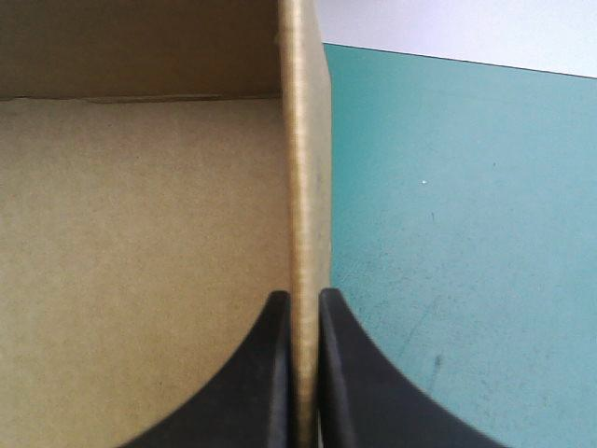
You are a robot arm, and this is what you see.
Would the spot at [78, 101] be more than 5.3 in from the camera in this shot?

Yes

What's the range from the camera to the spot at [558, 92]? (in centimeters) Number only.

52.4

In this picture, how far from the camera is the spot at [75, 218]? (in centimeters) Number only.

19.8

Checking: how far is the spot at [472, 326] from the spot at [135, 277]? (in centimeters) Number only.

33.1

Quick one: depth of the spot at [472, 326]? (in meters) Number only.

0.422

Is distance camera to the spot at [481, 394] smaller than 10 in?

No

